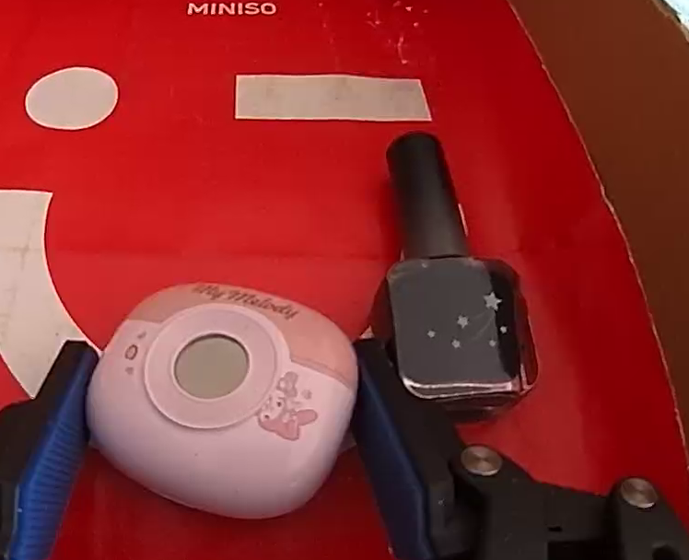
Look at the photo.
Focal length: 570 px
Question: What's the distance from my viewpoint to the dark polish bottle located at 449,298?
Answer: Roughly 12.4 centimeters

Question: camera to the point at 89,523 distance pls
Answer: Roughly 10.4 centimeters

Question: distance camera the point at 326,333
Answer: Roughly 11.0 centimeters

